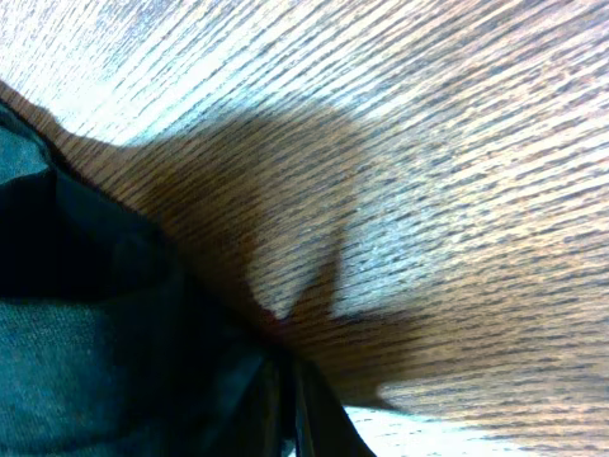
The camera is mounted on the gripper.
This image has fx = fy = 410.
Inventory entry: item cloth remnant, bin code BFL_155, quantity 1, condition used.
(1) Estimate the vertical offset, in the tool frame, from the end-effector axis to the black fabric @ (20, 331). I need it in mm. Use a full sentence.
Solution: The up/down offset of the black fabric @ (20, 331) from the tool axis, in the gripper's own frame, is 26mm up.
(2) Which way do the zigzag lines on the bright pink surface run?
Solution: The surface is brown, with streaky grain lines.
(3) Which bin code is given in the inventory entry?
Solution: The bin code is BFL_155.
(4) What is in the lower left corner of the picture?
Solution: Dark fabric
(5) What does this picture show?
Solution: A close-up of dark teal-black fabric lying at the lower left of a brown wood-grain surface, with shadows falling across it.
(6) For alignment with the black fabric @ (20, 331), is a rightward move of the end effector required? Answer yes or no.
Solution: No
